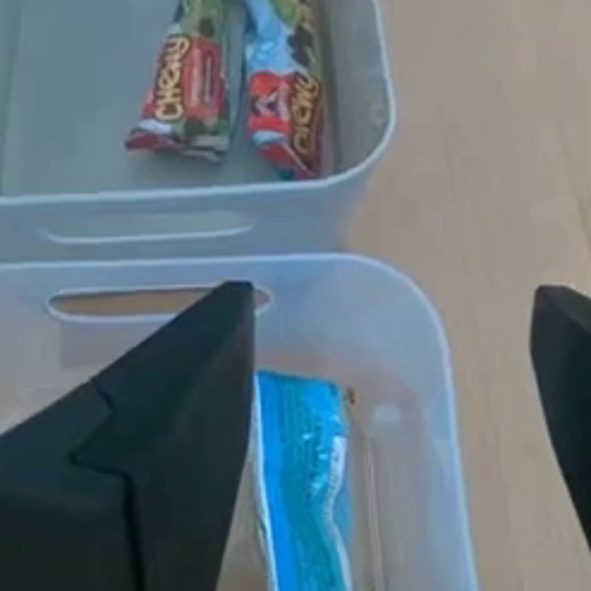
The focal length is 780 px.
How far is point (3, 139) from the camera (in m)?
0.287
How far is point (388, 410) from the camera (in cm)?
25.0
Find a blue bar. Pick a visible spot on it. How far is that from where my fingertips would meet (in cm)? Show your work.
Where the fingertips would meet: at (405, 336), depth ≈ 10.9 cm
Blue bar: at (305, 491), depth ≈ 21.9 cm
Ahead = object depth - fingertip depth = 21.9 - 10.9 = 11.0 cm
Right of the fingertips ≈ -1.8 cm
Down from the fingertips ≈ 6.3 cm
Distance = sqrt(ahead^2 + right^2 + down^2) = sqrt(11.0^2 + (-1.8)^2 + 6.3^2) = 12.8 cm
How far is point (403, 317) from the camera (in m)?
0.202
